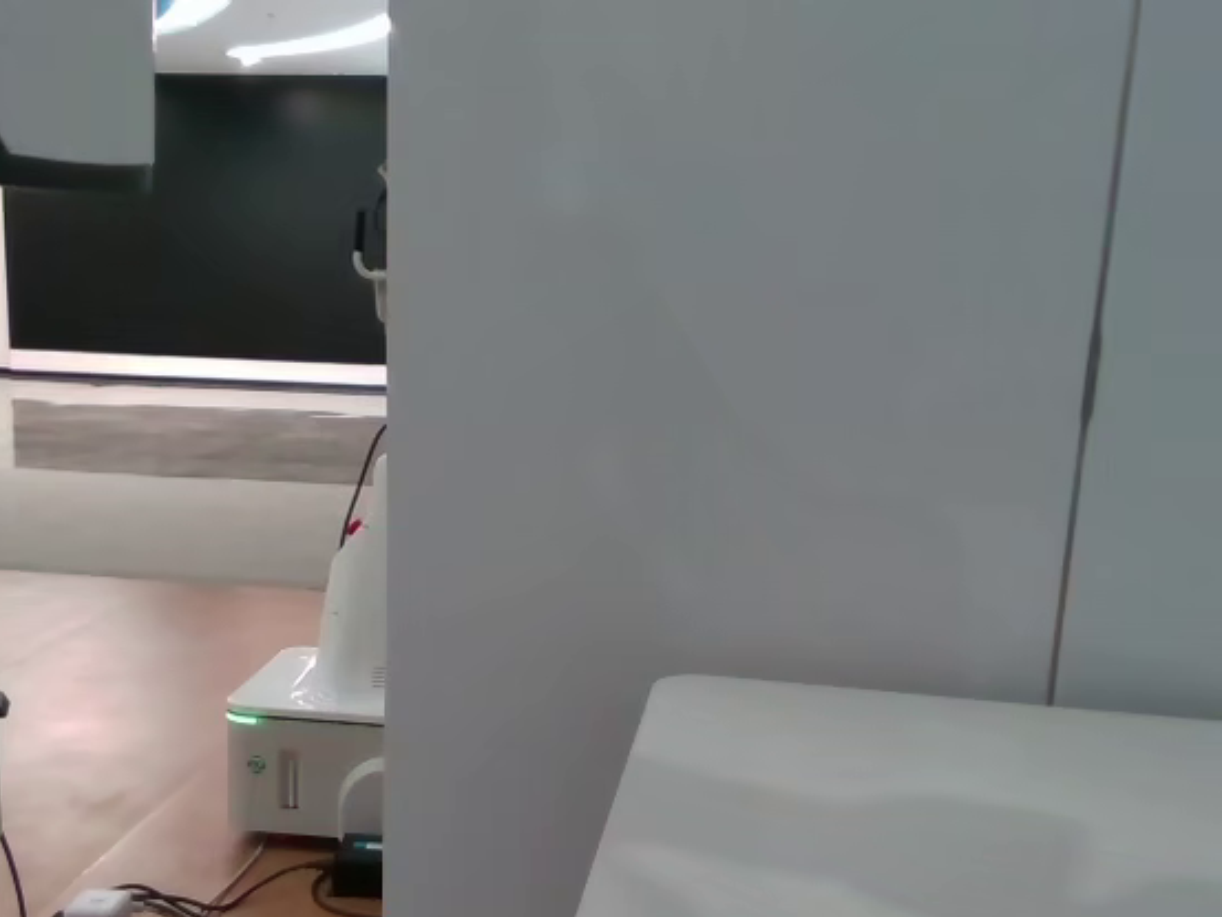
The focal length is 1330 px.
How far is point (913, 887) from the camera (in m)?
0.514
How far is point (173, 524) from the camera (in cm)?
488.8
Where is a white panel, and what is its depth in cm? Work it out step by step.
Pixel: (734, 330)
Opposite edges: (394, 528), (1066, 531)
Apparent size = sqrt((1066 - 394)^2 + (531 - 528)^2) = 672 px
Physical size: about 38.3 cm
Depth = focal length * physical size / apparent size = 1330 * 38.3 / 672 = 75.8 cm
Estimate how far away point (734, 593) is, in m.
0.780
